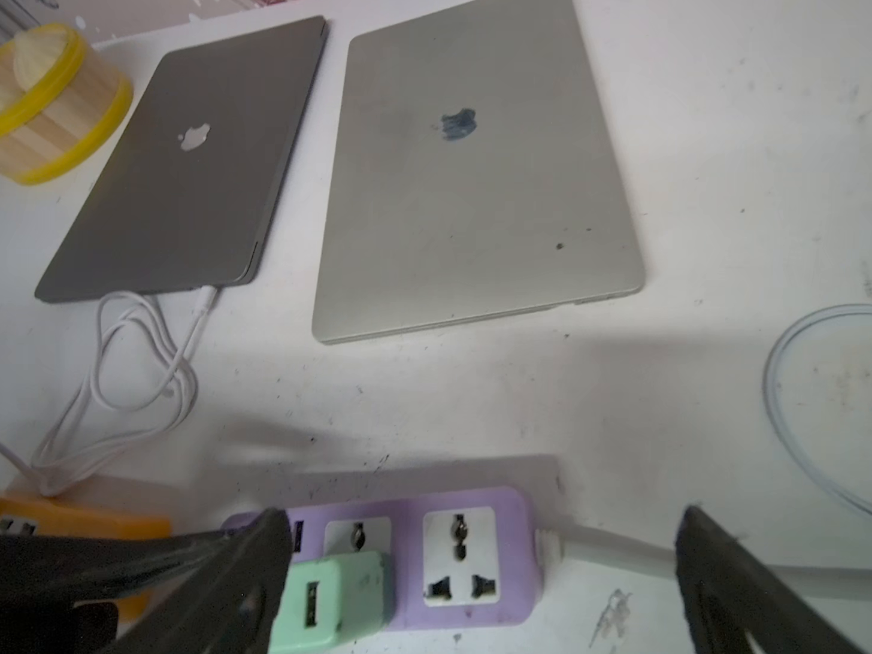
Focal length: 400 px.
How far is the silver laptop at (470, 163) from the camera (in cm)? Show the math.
Real span ≈ 21.2 cm
Opposite edges: (329, 198), (607, 131)
Span in the image = sqrt((607 - 329)^2 + (198 - 131)^2) = 286 px
Distance from the camera = focal length * real span / span in the image = 400 * 21.2 / 286 = 29.7 cm
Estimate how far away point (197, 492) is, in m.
0.250
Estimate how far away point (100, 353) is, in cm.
31.5
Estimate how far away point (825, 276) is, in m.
0.221
